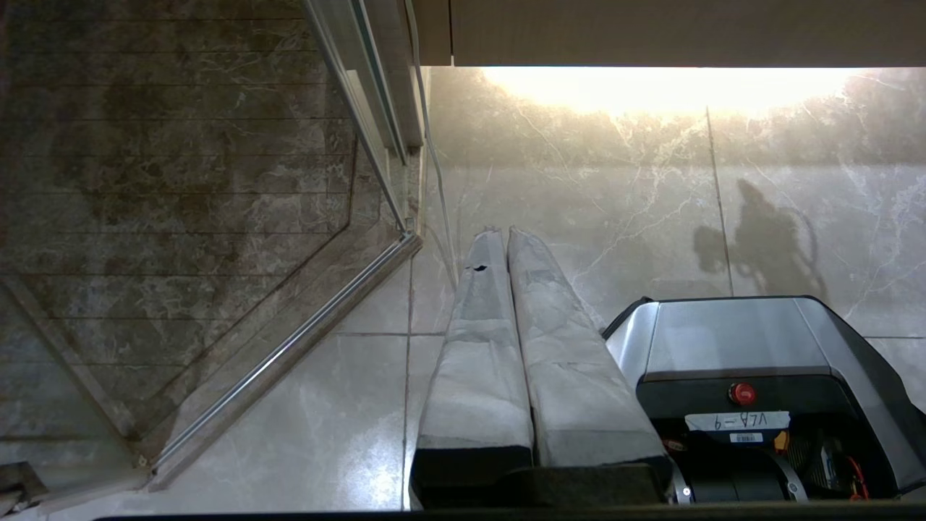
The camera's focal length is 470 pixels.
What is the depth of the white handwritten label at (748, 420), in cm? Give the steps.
Real size ≈ 11.7 cm
Endpoints: (686, 423), (789, 419)
Apparent size = √((789 − 686)² + (423 − 419)²) = 103 px
Depth = focal length × real size / apparent size = 470 × 11.7 / 103 = 53.4 cm
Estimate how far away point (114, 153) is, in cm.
83.5
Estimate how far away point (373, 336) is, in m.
0.778
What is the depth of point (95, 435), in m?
0.712
